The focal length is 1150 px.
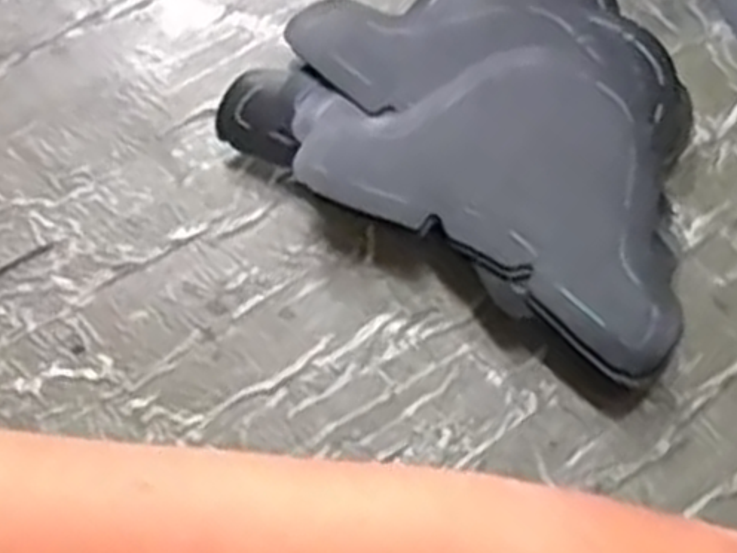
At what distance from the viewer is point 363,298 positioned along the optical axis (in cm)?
40.4

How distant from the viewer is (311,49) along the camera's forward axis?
411 millimetres

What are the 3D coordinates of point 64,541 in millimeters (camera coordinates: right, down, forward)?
(-66, 58, 261)

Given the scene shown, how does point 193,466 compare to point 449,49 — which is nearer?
point 193,466

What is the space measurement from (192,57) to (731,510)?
25.5cm

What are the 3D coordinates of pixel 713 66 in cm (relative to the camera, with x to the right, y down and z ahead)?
(13.4, -8.1, 43.3)

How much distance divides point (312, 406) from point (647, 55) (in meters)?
0.174

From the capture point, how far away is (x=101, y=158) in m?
0.427

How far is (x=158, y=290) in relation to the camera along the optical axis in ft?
1.324

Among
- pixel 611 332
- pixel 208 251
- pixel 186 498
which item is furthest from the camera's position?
pixel 208 251

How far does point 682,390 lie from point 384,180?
0.124 metres

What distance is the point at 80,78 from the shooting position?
43.8 centimetres

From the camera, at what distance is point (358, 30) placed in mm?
419

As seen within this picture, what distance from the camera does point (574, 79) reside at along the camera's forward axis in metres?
0.393

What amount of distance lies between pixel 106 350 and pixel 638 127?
0.639ft

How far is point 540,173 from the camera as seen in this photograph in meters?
0.381

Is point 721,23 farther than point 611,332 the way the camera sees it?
Yes

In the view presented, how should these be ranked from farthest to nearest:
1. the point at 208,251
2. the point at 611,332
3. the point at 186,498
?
the point at 208,251 > the point at 611,332 > the point at 186,498

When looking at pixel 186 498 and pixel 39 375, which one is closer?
pixel 186 498

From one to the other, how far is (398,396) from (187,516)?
0.429 ft

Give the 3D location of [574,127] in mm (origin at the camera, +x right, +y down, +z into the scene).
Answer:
(70, -51, 385)

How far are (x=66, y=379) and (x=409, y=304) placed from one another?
0.117 meters

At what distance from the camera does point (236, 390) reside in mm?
390
